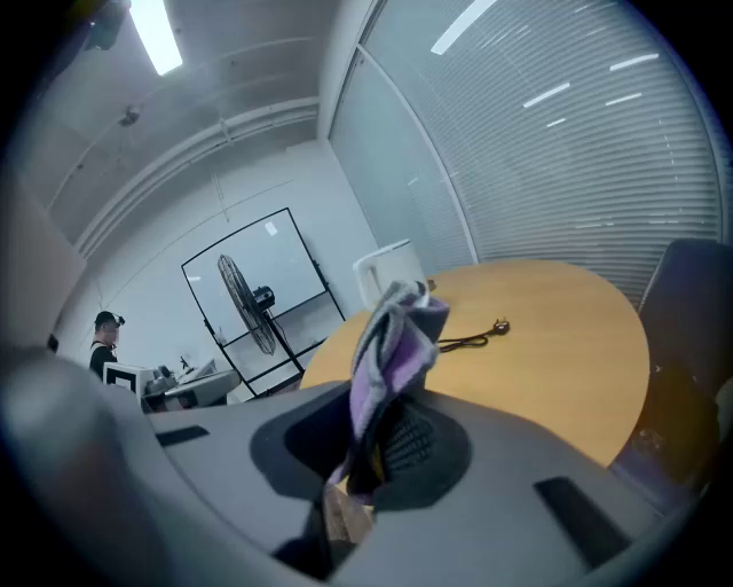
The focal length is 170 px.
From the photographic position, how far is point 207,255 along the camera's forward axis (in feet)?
4.339

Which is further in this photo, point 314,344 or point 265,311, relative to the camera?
point 314,344

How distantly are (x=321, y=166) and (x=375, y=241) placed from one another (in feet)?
3.658

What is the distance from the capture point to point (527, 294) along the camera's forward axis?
41.2cm

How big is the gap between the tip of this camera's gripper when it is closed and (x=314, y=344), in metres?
2.005

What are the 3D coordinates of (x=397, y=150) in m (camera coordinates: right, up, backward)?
(0.201, 0.935, -0.952)

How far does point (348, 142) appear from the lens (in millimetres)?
1332

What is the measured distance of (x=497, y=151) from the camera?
0.502m

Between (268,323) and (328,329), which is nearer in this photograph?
(268,323)

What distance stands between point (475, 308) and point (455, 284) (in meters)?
0.263

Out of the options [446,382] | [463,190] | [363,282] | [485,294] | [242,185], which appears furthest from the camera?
[242,185]

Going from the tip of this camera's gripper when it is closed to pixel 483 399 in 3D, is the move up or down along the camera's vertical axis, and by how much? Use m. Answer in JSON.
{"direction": "down", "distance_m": 0.123}

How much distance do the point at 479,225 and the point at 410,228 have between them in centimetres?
56.4

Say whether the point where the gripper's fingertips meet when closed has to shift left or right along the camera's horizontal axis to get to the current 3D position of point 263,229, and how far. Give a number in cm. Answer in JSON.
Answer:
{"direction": "left", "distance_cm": 97.7}

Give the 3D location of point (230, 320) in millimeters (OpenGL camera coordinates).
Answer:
(-1367, -286, -1455)

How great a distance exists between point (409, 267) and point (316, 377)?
42.0 centimetres

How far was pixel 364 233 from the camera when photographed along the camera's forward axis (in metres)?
1.828

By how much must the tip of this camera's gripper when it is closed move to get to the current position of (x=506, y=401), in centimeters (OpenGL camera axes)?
(22.3, -11.8, -9.2)

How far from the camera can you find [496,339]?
0.327m

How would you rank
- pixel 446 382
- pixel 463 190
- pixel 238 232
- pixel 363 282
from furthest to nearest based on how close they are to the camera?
pixel 238 232, pixel 463 190, pixel 363 282, pixel 446 382

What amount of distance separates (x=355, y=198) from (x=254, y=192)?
1191mm

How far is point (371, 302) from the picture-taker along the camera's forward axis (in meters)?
0.451

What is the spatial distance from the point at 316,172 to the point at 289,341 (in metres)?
1.996

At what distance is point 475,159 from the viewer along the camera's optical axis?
0.606 m

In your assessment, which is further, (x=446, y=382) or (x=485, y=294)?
(x=485, y=294)

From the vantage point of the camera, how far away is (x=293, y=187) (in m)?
1.727

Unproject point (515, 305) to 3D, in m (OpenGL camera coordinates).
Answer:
(0.416, -0.039, -0.397)
